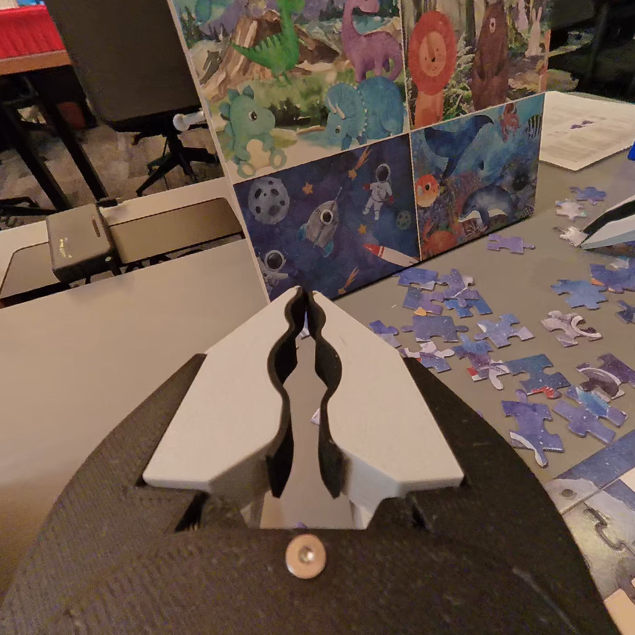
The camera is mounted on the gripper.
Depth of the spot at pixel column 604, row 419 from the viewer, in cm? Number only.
20.7

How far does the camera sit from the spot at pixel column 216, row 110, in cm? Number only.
21.2

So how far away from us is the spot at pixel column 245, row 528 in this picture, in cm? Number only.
5.5

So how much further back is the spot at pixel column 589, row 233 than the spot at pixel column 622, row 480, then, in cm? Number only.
15.3

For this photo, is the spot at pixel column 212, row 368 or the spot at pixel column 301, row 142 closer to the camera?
spot at pixel column 212, row 368

